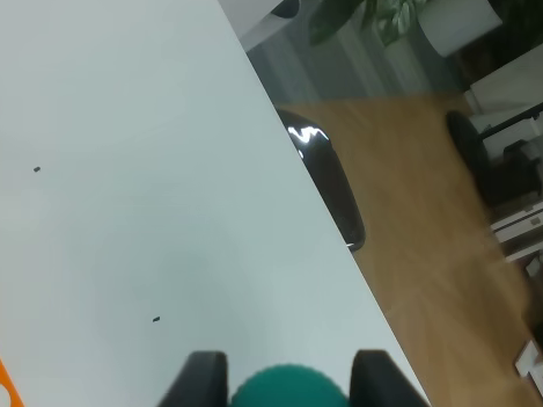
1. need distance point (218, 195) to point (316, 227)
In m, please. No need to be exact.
about 0.11 m
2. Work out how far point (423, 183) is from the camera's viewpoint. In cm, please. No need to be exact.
about 315 cm
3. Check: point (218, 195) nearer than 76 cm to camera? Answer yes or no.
yes
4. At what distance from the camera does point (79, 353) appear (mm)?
about 362 mm
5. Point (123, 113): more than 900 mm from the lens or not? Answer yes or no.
no
